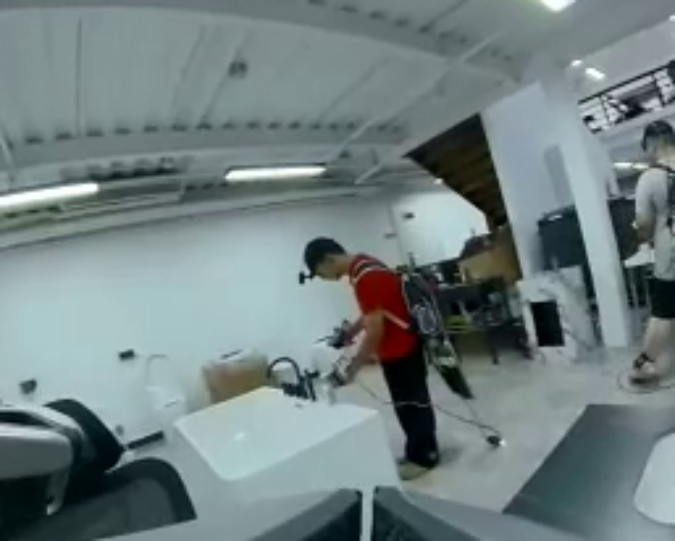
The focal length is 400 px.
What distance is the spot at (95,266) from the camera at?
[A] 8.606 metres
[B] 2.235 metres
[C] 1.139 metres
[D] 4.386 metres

D

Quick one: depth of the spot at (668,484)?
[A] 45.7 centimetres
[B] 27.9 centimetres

A

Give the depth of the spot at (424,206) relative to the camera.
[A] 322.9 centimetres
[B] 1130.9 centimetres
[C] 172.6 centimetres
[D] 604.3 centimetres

D

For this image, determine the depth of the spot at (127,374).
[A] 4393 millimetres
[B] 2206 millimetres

A

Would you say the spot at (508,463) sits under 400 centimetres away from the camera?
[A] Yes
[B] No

A

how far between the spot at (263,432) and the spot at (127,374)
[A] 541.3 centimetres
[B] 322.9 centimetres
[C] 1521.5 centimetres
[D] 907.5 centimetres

B

